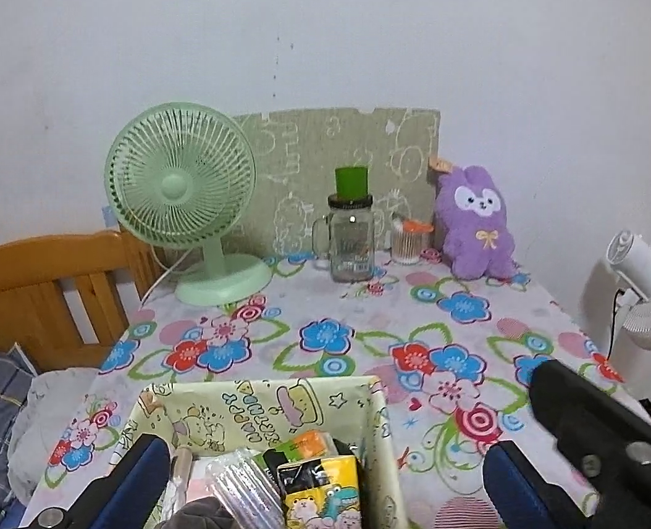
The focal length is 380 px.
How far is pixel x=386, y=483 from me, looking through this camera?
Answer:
19.6 cm
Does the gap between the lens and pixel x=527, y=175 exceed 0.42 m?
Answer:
yep
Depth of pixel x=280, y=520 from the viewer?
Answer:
21.0 cm
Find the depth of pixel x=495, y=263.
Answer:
62.0 cm
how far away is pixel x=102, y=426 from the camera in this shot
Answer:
35.6 cm
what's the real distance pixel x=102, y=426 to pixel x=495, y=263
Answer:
64.4 cm
